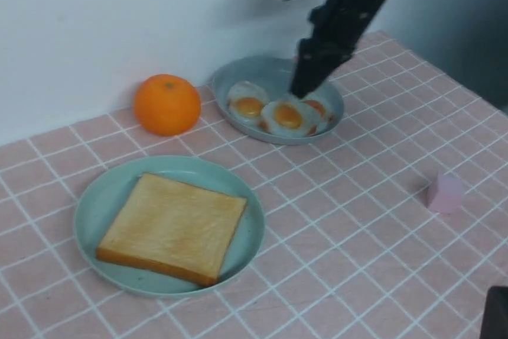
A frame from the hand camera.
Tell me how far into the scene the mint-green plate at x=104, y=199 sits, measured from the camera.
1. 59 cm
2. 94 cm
1
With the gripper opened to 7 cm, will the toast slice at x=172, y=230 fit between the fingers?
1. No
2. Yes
1
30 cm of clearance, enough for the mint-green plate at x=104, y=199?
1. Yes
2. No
1
